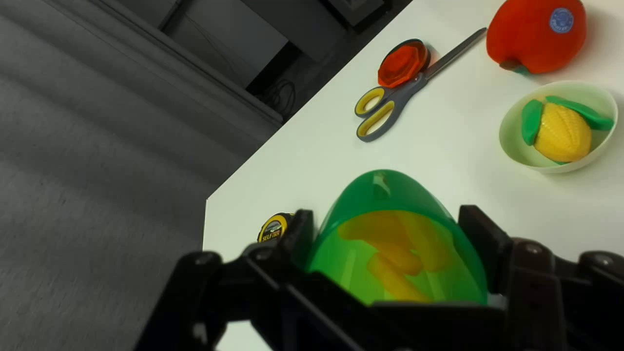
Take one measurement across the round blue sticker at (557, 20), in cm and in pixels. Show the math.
Real size ≈ 2.1 cm
Endpoints: (549, 20), (574, 20)
Size in pixels = 574 − 549 = 25 px
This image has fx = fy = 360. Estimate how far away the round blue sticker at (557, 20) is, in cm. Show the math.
Distance from the camera = focal length × real size ÷ size in pixels = 360 × 2.1 ÷ 25 = 30.2 cm
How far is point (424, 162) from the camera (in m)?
0.410
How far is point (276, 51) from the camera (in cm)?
288.8
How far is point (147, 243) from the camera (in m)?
1.151
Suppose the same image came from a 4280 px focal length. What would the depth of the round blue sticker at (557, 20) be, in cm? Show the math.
Distance from the camera = focal length × real size ÷ size in pixels = 4280 × 2.1 ÷ 25 = 359.5 cm
